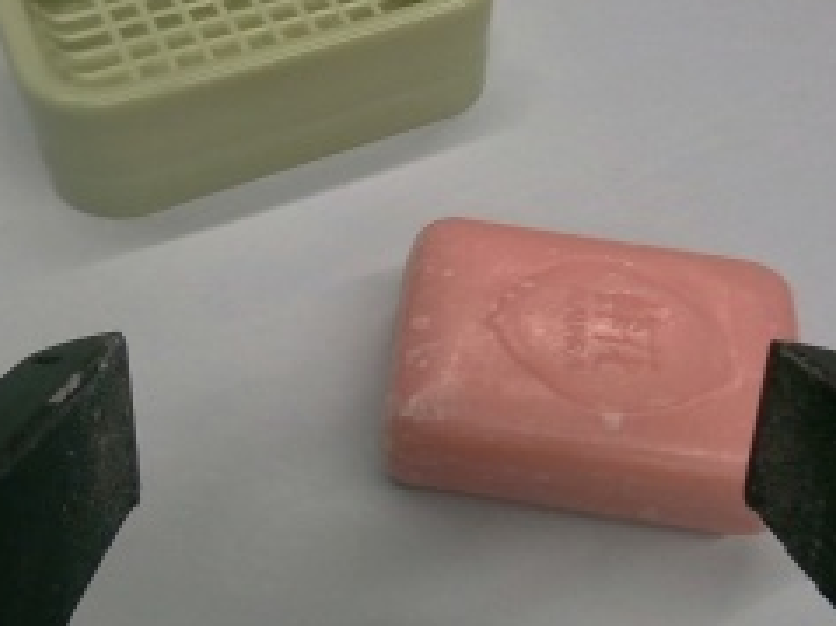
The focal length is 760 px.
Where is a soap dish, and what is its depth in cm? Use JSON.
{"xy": [236, 1], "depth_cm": 21.3}
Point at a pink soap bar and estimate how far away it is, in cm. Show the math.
Location: (582, 347)
Opposite edges: (568, 509), (610, 243)
Apparent size = sqrt((610 - 568)^2 + (509 - 243)^2) = 269 px
Physical size: about 5.3 cm
Distance = focal length * physical size / apparent size = 760 * 5.3 / 269 = 15.0 cm
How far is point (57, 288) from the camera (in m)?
0.17
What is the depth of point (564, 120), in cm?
21.1
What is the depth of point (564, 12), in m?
0.24
